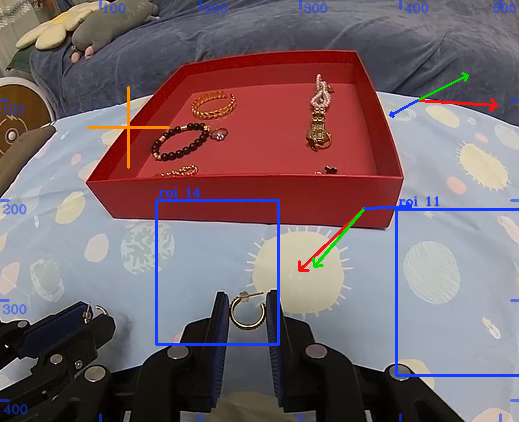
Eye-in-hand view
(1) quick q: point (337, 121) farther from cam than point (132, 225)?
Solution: yes
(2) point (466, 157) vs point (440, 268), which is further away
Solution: point (466, 157)
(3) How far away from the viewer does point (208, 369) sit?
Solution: approximately 7.0 cm
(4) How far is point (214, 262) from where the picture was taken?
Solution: approximately 19.0 cm
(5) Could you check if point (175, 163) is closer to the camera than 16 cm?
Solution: no
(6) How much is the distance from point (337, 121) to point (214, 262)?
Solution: approximately 19.4 cm
